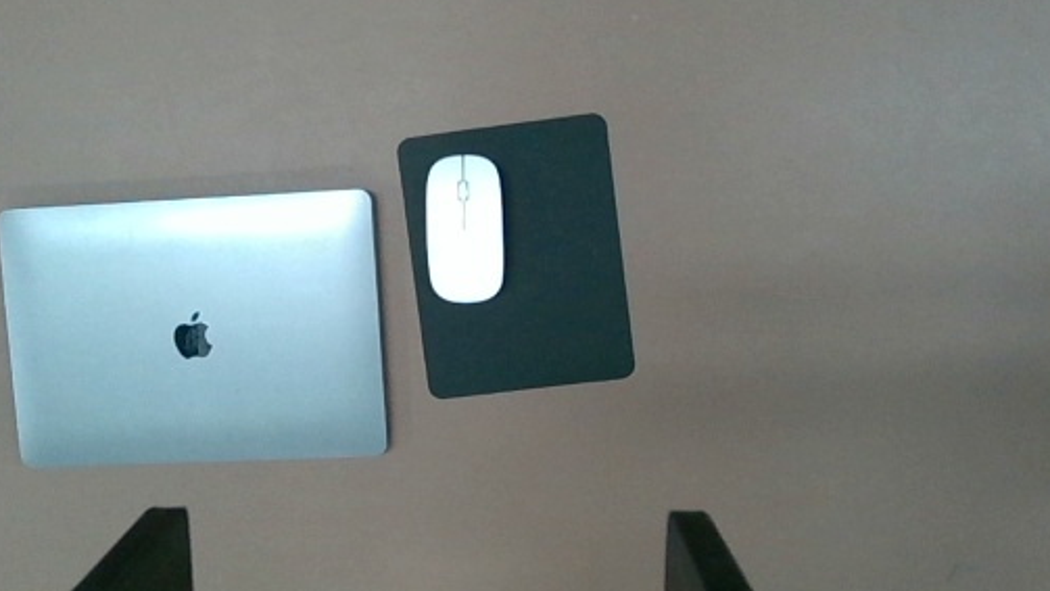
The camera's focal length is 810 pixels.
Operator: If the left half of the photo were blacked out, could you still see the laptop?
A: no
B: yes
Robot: A: no
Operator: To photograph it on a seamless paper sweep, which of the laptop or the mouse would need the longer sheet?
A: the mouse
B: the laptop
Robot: B: the laptop
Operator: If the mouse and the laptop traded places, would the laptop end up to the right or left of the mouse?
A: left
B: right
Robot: B: right
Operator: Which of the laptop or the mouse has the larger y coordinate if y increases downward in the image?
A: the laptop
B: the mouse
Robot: A: the laptop
